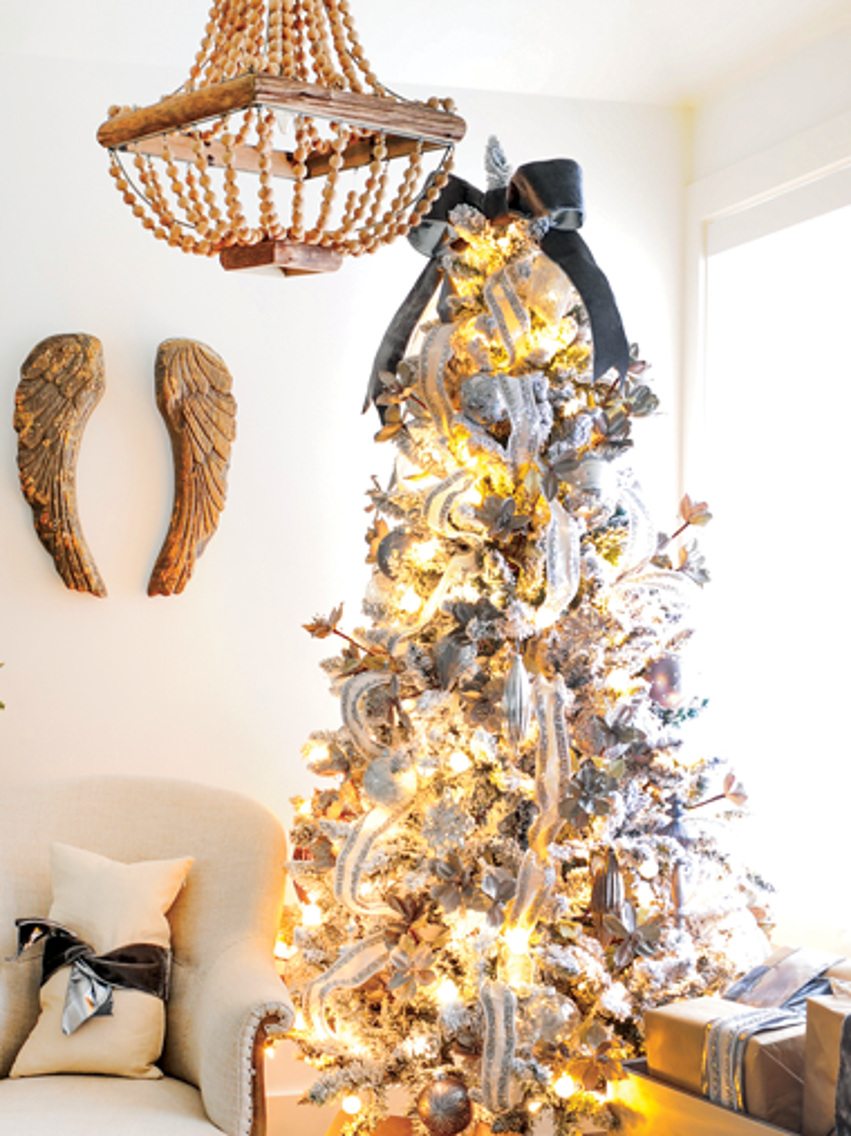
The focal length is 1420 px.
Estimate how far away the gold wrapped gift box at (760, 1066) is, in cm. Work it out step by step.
Endpoints: (646, 1064), (803, 1064)
Actual size ≈ 27.0 cm
Apparent size = 803 − 646 = 157 px
Depth = focal length × actual size ÷ apparent size = 1420 × 27.0 ÷ 157 = 244.2 cm
